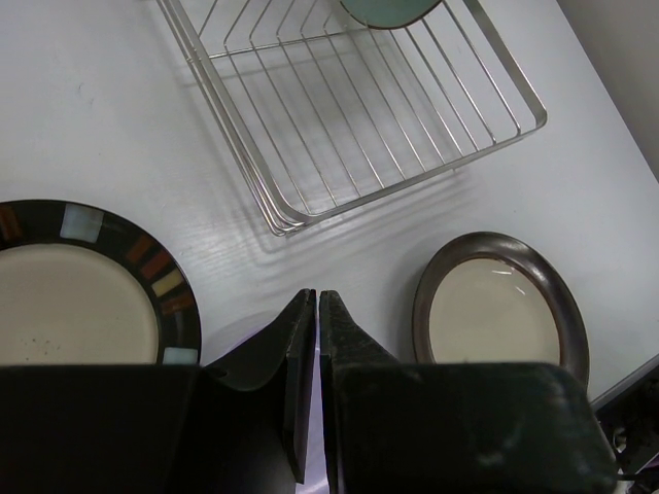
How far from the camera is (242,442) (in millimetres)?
56

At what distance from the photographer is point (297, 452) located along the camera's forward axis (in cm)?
10.2

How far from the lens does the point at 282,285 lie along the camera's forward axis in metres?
0.375

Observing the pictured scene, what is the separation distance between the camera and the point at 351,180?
1.421 feet

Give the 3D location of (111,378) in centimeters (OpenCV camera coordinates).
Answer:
(-1.9, 1.1, 3.4)

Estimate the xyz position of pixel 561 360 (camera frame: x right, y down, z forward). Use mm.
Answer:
(252, 118, 439)

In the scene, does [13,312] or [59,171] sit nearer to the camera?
[13,312]

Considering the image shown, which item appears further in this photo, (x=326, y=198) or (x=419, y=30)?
(x=419, y=30)

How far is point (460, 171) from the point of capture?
0.492 m

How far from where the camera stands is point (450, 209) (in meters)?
0.469

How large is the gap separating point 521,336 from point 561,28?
21.60 inches

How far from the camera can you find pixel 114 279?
319 mm

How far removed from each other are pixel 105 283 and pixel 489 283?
37.4 centimetres

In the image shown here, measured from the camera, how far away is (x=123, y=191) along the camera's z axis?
35.1 centimetres

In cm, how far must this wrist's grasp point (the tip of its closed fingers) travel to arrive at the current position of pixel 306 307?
2.5

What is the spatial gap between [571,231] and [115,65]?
1.852 ft

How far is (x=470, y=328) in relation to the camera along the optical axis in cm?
42.0

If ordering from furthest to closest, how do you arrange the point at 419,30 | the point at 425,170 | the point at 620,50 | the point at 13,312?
the point at 620,50
the point at 419,30
the point at 425,170
the point at 13,312

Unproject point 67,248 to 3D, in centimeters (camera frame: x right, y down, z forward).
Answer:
(-20.8, -0.3, 31.3)

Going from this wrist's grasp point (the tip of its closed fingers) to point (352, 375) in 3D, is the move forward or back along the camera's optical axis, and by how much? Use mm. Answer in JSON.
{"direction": "back", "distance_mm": 114}

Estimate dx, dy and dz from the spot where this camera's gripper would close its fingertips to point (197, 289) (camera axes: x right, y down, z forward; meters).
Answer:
(-0.111, 0.016, 0.199)

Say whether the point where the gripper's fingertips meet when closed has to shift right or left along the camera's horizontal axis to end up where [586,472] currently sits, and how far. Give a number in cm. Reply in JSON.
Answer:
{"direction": "right", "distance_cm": 2.4}

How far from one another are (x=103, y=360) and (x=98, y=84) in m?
0.252

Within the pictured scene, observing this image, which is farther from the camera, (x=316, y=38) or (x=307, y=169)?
(x=316, y=38)

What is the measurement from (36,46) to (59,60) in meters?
0.021

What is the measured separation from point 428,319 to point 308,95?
0.275 metres

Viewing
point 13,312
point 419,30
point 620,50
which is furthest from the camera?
point 620,50
